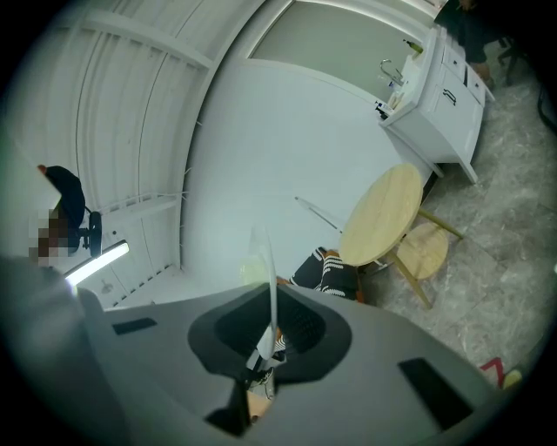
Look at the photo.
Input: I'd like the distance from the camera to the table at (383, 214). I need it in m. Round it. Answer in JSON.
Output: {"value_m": 0.5}
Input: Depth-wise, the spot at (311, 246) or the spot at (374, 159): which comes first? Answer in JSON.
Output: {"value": "spot at (374, 159)"}
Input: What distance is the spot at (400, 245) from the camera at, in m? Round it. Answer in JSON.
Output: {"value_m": 0.8}
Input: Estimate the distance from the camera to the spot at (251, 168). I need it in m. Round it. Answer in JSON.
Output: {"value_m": 1.4}
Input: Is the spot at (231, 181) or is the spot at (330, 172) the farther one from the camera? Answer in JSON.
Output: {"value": "spot at (231, 181)"}
